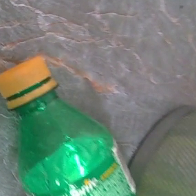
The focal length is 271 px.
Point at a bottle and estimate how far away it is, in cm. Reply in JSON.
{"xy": [80, 183], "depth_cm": 13.9}
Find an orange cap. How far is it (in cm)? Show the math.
Pixel: (23, 81)
Endpoints: (0, 94), (49, 70)
Size in pixels = √((49 - 0)² + (94 - 70)²) = 55 px
Physical size ≈ 2.9 cm
Distance from the camera = focal length · physical size / size in pixels = 271 · 2.9 / 55 = 14.3 cm
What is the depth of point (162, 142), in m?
0.24
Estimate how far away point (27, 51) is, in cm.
16.8
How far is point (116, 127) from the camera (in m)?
0.23
